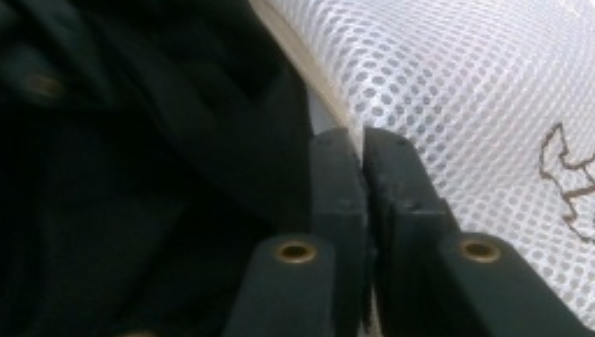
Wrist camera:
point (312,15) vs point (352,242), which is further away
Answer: Looks like point (312,15).
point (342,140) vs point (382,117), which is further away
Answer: Looks like point (382,117).
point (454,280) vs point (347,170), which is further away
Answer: Looks like point (347,170).
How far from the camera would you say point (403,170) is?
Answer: 0.085 m from the camera.
